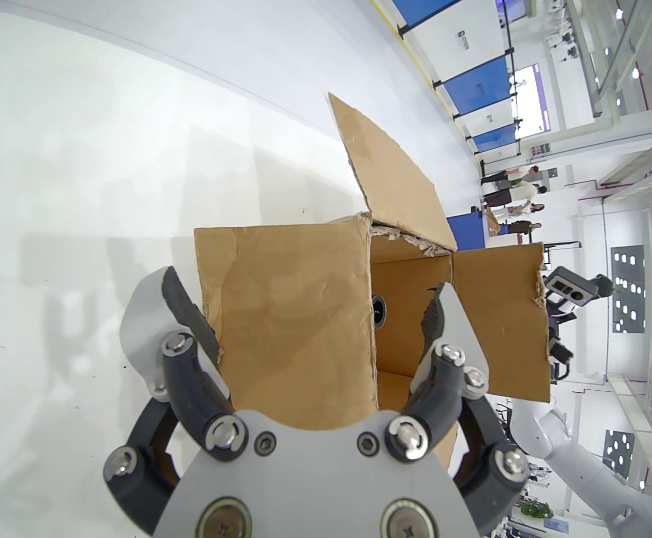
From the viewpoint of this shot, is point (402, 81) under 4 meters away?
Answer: Yes
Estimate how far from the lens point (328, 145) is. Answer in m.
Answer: 0.42
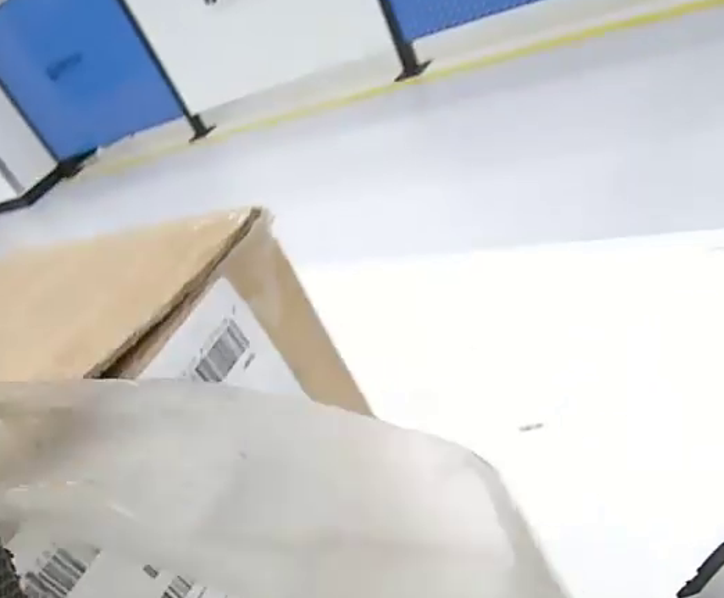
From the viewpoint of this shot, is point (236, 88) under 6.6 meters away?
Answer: Yes
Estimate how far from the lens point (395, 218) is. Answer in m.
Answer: 2.20
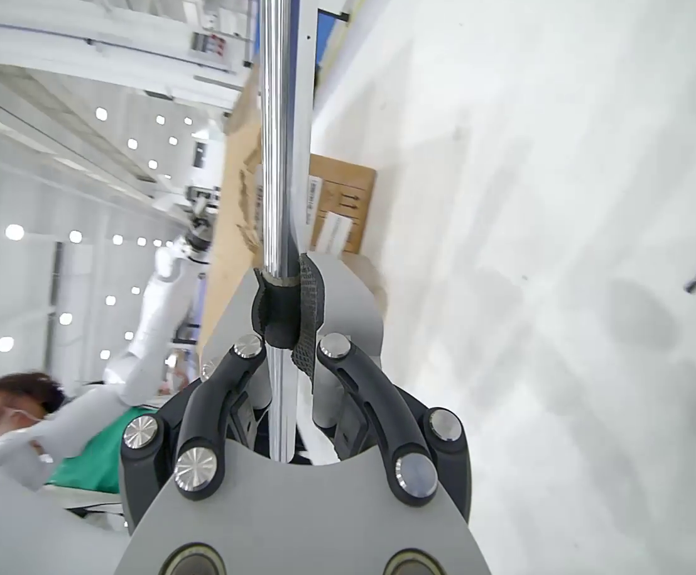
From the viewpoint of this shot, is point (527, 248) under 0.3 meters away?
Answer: Yes
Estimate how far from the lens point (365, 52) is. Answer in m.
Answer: 0.41
